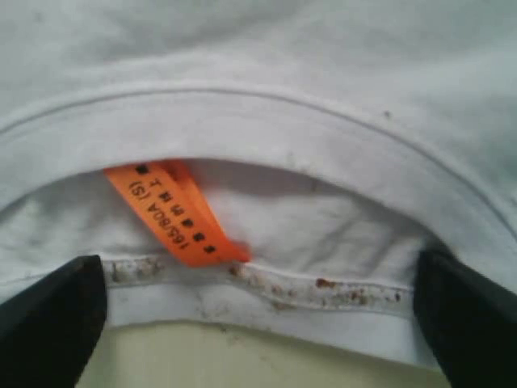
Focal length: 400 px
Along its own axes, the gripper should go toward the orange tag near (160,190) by 0.027 m to the left and 0.031 m up.
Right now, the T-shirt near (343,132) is 0.051 m from the gripper tips.
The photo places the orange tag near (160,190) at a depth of 0.106 m.
